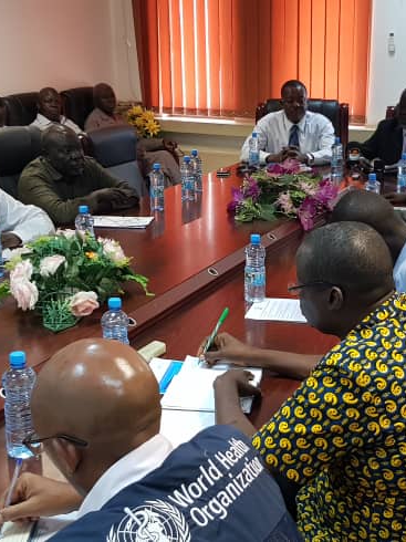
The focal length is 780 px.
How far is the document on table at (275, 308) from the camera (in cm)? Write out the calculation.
Endpoints: (245, 315), (305, 318)
Physical span ~ 18.1 cm
Span in pixels = sqrt((305 - 245)**2 + (318 - 315)**2) = 60 px
Depth = focal length * physical span / span in pixels = 780 * 18.1 / 60 = 235.3 cm
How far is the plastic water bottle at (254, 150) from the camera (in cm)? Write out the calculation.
Endpoints: (253, 133), (254, 168)
Physical span ~ 21.6 cm
Span in pixels = sqrt((254 - 253)**2 + (168 - 133)**2) = 35 px
Depth = focal length * physical span / span in pixels = 780 * 21.6 / 35 = 481.4 cm
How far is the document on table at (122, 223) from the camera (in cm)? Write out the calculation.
Endpoints: (93, 221), (151, 222)
Physical span ~ 24.8 cm
Span in pixels = sqrt((151 - 93)**2 + (222 - 221)**2) = 58 px
Depth = focal length * physical span / span in pixels = 780 * 24.8 / 58 = 333.5 cm
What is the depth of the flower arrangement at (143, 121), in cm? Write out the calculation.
Endpoints: (131, 106), (158, 136)
Physical span ~ 35.1 cm
Span in pixels = sqrt((158 - 131)**2 + (136 - 106)**2) = 40 px
Depth = focal length * physical span / span in pixels = 780 * 35.1 / 40 = 684.5 cm
